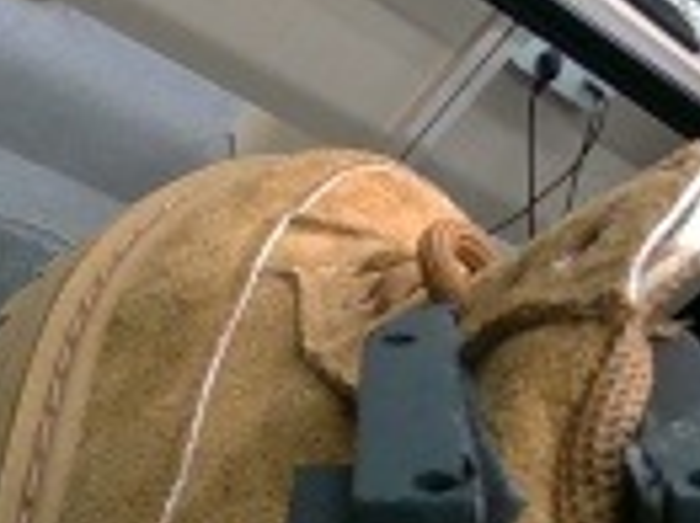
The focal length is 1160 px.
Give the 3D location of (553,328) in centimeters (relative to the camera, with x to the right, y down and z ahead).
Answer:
(2.0, 0.7, 11.0)

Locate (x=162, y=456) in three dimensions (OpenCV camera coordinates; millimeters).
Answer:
(-25, 26, 156)

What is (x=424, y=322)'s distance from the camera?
12.0 cm

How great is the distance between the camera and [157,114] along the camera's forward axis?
2196 mm

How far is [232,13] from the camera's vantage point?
1599 millimetres

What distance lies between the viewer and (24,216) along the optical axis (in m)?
1.738

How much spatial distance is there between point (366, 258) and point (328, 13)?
1480 millimetres

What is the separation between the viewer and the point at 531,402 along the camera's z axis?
100mm

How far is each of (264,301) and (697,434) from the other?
0.292ft

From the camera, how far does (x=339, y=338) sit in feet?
0.527

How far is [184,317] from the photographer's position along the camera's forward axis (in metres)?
0.170

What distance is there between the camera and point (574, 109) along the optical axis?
1708 mm

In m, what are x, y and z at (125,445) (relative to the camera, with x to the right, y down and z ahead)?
(-0.031, 0.026, 0.162)

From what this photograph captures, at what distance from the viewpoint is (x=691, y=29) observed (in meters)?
1.836
